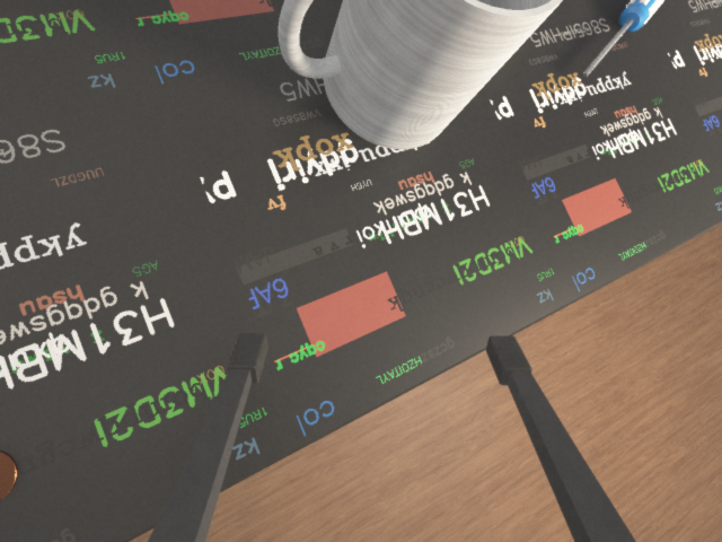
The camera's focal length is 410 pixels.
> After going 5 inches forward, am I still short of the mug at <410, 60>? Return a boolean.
False
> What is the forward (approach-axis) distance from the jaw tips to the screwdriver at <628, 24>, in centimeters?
About 27.4 centimeters along the axis.
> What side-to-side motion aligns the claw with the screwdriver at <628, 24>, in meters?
About 0.217 meters right, I think.
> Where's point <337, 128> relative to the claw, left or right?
I'd say left.
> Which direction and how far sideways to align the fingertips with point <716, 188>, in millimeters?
It's 298 millimeters right.
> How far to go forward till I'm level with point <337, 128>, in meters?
Roughly 0.150 meters ahead of the tips.
